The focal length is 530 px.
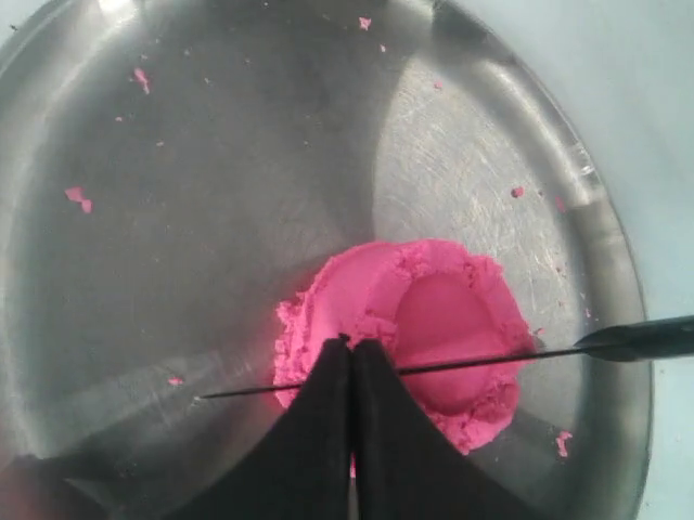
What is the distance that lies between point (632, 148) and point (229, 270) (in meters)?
0.249

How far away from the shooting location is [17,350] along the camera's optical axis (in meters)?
0.135

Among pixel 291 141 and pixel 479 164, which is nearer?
pixel 291 141

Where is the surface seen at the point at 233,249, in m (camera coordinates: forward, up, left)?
(0.172, -0.004, 0.036)

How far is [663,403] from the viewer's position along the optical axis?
0.256m

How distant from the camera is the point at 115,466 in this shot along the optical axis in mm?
140

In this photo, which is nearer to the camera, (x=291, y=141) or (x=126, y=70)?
(x=126, y=70)

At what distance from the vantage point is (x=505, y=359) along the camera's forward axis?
0.164 meters

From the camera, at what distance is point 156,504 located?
0.141 metres

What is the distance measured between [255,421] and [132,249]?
6.3 centimetres

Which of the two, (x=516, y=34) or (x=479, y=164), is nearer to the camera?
(x=479, y=164)

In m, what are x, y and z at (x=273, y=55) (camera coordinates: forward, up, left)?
(0.201, 0.067, 0.027)

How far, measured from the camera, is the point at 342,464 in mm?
72

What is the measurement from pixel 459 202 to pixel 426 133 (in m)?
0.033

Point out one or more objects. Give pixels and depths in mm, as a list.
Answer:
- plate (216, 163): 178 mm
- thin blade (477, 361): 161 mm
- dough (434, 314): 158 mm

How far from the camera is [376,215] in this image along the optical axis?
20.4 cm

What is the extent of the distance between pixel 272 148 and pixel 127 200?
5.3 cm

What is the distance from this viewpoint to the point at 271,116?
0.194m
